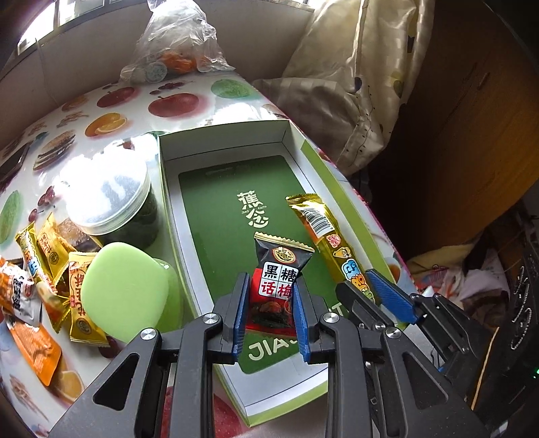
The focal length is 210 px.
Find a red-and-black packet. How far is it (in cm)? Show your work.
Location: (281, 257)
Endpoints: (266, 333), (285, 238)
Apparent size = √((285 − 266)² + (333 − 238)²) = 97 px
Real size ≈ 5.9 cm
Distance from the camera = focal length × real size ÷ apparent size = 210 × 5.9 ÷ 97 = 12.8 cm
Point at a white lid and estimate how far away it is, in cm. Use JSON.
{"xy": [105, 190], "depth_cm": 10.5}
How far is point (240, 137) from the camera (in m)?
0.212
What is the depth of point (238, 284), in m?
0.108
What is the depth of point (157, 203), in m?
0.166
